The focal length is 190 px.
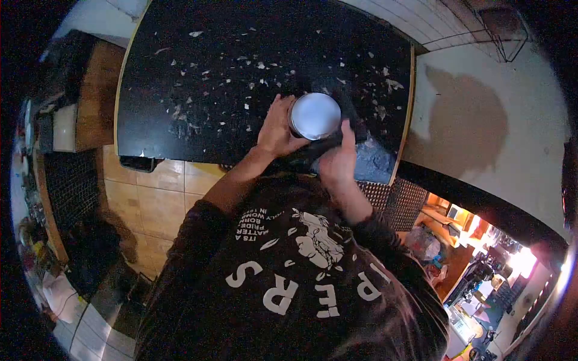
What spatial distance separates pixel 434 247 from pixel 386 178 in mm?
1795

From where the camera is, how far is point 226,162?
45.7 cm

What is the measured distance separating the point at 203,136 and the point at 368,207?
41.3cm

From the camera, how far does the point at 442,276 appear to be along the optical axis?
153.1 cm

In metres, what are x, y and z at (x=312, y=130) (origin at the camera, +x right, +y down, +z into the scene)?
(0.033, -0.095, 0.316)

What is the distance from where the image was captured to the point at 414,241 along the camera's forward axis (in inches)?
71.62

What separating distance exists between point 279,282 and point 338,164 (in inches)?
8.29

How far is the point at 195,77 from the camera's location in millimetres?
357

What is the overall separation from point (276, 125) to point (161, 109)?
31.9 centimetres

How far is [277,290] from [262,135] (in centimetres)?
34.1

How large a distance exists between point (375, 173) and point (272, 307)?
511mm

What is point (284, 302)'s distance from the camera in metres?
0.148

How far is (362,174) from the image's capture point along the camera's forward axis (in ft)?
1.758

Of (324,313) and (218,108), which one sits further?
(218,108)

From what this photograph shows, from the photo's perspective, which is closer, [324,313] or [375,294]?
[324,313]

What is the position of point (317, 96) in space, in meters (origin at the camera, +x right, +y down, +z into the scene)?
(0.042, -0.156, 0.298)

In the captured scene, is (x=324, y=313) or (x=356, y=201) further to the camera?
(x=356, y=201)

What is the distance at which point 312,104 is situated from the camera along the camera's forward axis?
0.303 metres

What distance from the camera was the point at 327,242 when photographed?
24.8cm

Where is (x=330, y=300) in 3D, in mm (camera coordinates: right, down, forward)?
(38, 118, 159)

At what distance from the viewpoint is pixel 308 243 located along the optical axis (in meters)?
0.236

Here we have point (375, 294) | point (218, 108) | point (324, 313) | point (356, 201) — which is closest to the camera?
point (324, 313)

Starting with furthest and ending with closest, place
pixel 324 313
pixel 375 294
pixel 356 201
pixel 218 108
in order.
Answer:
pixel 218 108, pixel 356 201, pixel 375 294, pixel 324 313
